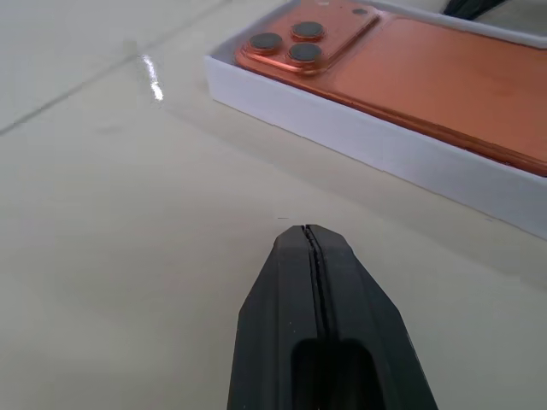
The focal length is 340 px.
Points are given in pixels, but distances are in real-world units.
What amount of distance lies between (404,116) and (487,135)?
27 mm

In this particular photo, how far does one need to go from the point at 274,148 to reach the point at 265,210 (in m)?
0.032

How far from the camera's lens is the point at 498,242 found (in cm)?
10.9

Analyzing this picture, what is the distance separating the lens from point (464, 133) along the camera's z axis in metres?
0.110

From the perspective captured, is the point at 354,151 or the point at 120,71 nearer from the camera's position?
the point at 354,151

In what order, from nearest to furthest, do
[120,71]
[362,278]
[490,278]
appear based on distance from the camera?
[362,278] < [490,278] < [120,71]

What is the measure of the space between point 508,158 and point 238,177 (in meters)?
0.089

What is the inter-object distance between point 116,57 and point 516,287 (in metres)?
0.209

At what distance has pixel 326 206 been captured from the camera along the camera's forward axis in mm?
118

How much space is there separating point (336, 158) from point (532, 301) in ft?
0.252

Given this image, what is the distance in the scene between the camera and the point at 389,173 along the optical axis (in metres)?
0.126

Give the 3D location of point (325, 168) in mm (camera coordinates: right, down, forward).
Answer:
(20, -14, 128)

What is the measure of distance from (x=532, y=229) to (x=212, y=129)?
0.123 m

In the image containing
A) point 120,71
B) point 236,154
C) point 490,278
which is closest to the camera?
point 490,278

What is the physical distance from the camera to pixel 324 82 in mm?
129

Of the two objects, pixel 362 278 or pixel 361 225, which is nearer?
pixel 362 278

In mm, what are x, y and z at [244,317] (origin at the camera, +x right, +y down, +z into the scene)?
(-6, 22, 67)

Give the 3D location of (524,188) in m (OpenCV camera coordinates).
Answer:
(0.077, -0.005, 0.102)

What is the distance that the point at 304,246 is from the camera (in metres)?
0.077

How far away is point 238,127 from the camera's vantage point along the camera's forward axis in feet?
0.469

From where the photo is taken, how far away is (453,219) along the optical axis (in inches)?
4.49

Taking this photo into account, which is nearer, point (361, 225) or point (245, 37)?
point (361, 225)

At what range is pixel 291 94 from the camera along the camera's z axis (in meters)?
0.130
